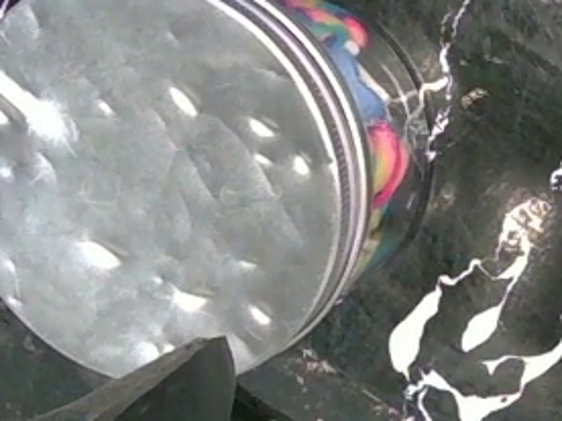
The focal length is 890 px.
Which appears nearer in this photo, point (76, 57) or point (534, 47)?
point (76, 57)

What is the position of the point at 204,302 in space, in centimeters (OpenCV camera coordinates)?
(-1.4, 1.8, 18.2)

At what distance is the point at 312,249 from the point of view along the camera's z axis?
16.9 centimetres

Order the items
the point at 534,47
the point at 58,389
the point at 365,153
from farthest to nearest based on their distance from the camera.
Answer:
the point at 58,389 → the point at 534,47 → the point at 365,153

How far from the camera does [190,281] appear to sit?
0.18 metres

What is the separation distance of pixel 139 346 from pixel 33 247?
2.9cm

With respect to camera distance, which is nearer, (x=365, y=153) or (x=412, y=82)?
(x=365, y=153)

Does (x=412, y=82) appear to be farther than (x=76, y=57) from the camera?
Yes

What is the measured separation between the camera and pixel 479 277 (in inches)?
8.91

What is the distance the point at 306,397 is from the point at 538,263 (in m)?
0.08

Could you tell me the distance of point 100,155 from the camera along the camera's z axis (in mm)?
183

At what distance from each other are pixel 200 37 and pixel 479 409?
0.13 m

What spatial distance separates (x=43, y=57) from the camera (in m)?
0.18

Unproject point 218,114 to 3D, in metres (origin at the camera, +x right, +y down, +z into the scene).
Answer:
(-0.011, -0.018, 0.171)

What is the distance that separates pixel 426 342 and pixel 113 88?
0.11 m

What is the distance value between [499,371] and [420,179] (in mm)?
56

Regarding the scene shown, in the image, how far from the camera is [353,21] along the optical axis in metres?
0.22

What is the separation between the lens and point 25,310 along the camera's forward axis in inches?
7.72

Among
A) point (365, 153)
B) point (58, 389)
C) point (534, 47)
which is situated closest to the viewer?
point (365, 153)

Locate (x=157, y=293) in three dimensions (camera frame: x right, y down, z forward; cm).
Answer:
(-2.3, 1.7, 18.5)

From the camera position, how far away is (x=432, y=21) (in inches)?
8.67

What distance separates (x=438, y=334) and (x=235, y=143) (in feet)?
0.30

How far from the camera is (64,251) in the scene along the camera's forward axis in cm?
19.1
